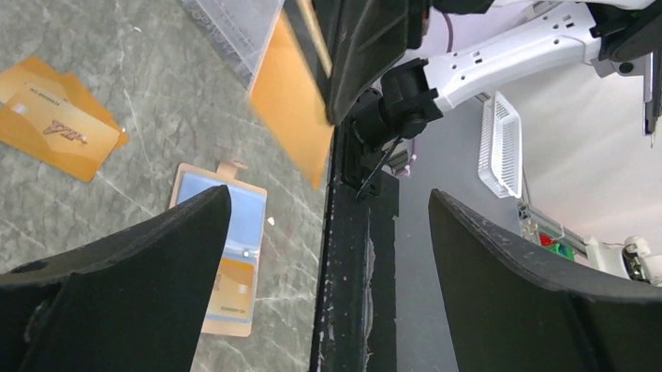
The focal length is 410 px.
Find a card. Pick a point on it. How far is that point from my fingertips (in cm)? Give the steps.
Where the fingertips would meet: pixel (327, 197), depth ≈ 14.9 cm
Card: pixel (37, 123), depth ≈ 35.0 cm
Ahead = object depth - fingertip depth = 35.0 - 14.9 = 20.1 cm
Right of the fingertips ≈ -26.3 cm
Down from the fingertips ≈ -4.0 cm
Straight-line distance = √(ahead² + right² + down²) = √(20.1² + (-26.3)² + (-4.0)²) = 33.3 cm
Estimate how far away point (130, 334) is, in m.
0.082
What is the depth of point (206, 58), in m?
0.501
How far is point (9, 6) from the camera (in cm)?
37.6
